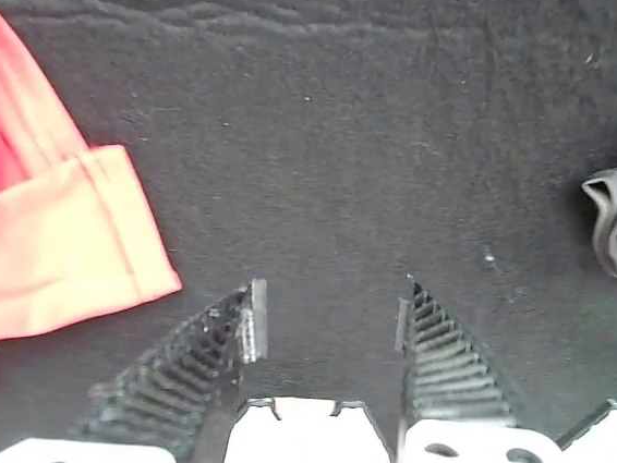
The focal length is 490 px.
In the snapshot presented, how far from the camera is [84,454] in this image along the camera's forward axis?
73 millimetres

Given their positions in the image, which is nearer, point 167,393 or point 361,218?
point 167,393

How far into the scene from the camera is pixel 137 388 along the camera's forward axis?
9.0 centimetres

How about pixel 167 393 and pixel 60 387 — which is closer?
pixel 167 393

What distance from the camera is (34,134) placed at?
0.672ft

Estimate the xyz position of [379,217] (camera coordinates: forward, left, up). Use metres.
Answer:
(0.248, -0.036, 0.007)

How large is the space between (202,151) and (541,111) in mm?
160

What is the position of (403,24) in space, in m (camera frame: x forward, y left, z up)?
(0.217, -0.042, 0.091)

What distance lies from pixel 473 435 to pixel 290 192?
176 mm

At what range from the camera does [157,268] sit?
0.24m

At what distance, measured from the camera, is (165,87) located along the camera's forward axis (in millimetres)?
223

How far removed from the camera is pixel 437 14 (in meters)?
0.22

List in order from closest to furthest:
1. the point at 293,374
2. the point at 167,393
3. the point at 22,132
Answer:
the point at 167,393, the point at 22,132, the point at 293,374

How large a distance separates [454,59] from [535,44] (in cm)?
3.6

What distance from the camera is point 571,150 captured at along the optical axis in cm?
24.0

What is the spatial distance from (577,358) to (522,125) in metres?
0.14

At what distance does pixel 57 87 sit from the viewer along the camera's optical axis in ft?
0.72
